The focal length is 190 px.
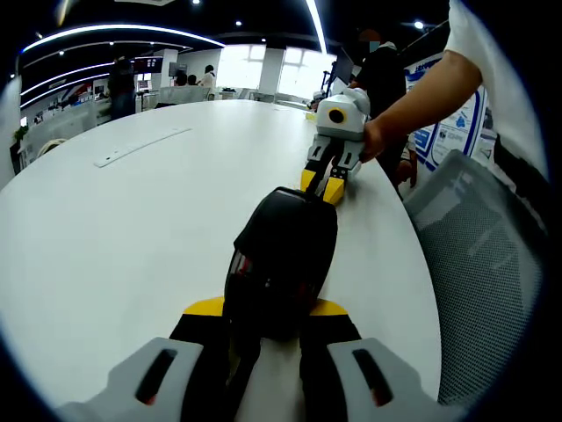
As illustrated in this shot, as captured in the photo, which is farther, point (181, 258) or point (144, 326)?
point (181, 258)

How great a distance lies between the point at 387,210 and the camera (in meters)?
0.286

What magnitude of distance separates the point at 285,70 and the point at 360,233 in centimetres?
602.2

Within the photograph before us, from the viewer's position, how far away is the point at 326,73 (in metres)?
2.235

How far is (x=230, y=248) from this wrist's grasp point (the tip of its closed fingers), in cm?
7.1

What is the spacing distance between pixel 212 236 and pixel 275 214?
0.110 metres

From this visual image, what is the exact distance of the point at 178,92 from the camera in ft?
4.461

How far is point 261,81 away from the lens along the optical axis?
181.75 inches

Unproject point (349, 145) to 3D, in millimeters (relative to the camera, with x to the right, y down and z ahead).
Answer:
(119, -111, 264)

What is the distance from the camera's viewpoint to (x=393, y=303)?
140 millimetres

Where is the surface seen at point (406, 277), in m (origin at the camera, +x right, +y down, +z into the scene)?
(0.156, 0.074, 0.169)

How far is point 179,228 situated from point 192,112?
748 millimetres

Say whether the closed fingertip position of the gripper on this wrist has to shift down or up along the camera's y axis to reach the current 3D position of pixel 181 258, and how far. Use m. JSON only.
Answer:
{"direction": "up", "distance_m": 0.021}

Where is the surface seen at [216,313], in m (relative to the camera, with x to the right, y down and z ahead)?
(-0.031, 0.053, 0.086)

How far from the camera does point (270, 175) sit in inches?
11.59

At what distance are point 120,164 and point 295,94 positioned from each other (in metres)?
5.702

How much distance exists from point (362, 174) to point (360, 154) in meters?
0.171

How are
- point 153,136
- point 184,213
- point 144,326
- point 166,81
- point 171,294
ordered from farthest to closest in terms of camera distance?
point 166,81, point 153,136, point 184,213, point 171,294, point 144,326

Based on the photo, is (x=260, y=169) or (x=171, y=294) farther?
(x=260, y=169)

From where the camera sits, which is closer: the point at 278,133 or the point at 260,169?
the point at 260,169

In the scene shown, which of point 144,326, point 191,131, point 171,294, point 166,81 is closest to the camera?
point 144,326

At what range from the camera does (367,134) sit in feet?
0.903

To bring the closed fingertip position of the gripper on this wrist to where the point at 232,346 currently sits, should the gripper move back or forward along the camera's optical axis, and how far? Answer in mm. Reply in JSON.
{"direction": "back", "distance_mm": 19}

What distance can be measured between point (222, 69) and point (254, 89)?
1437 millimetres

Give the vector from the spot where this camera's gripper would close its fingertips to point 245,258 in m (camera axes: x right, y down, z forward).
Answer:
(-0.015, -0.040, -0.041)

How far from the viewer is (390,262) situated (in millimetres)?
186

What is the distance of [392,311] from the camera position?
13.2cm
